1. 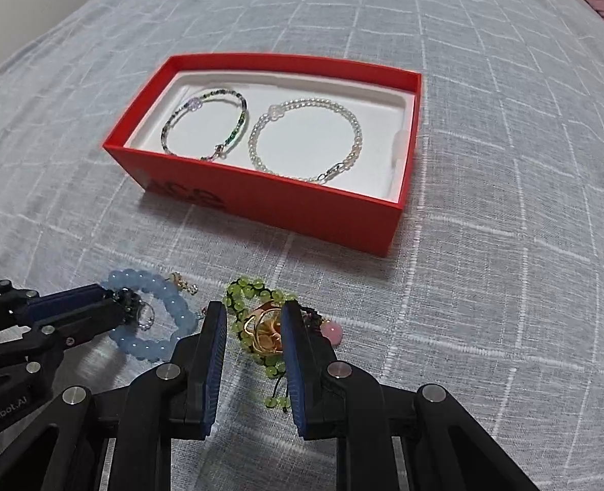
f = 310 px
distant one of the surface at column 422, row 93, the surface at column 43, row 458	surface at column 422, row 93
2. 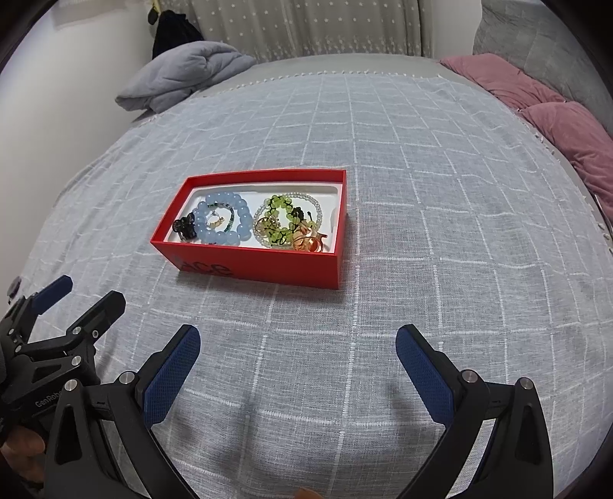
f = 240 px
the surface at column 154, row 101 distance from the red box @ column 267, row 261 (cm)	117.8
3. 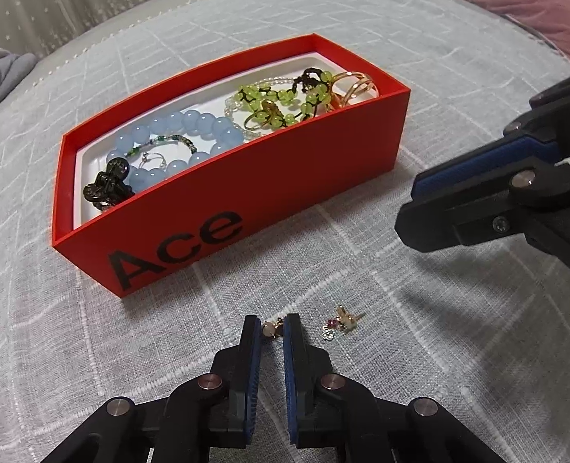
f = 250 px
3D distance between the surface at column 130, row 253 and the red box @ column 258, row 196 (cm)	6.5
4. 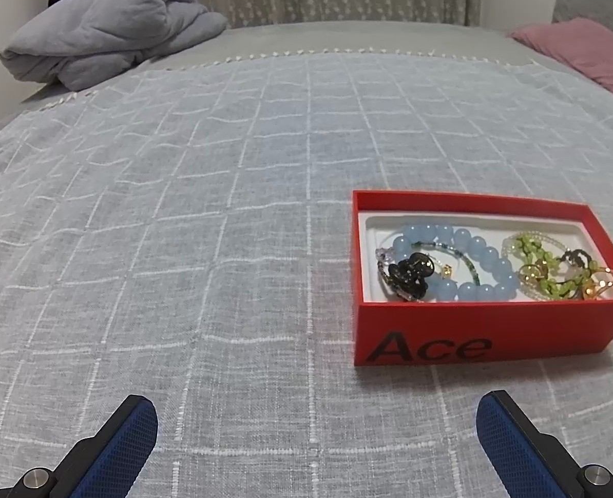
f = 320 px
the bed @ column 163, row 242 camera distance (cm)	32.8
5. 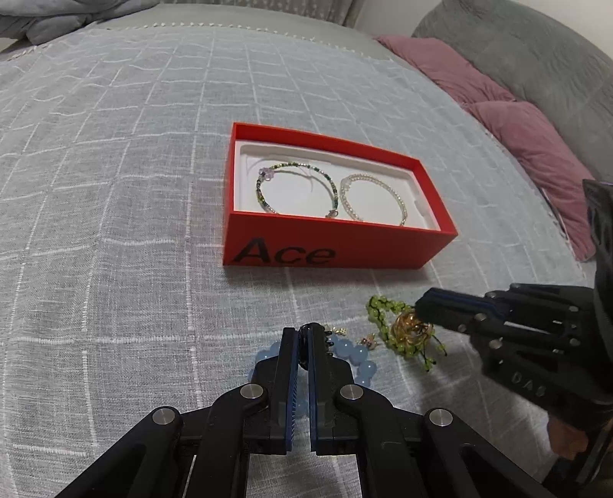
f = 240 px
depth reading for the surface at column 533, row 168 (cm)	51.7
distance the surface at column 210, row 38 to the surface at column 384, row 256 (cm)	56.9
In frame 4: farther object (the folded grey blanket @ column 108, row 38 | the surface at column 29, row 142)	folded grey blanket @ column 108, row 38
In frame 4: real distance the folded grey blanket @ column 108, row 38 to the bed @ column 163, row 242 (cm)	90.7
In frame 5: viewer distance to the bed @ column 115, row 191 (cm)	18.3
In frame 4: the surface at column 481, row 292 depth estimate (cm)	18.1
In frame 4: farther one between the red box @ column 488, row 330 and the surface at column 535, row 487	red box @ column 488, row 330
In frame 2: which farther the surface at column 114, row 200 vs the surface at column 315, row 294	surface at column 114, row 200
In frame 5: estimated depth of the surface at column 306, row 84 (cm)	38.9
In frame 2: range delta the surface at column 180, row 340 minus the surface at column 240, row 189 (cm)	-15.7
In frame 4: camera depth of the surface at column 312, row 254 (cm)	27.7
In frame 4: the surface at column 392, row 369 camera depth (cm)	18.9
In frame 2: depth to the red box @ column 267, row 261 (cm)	19.0
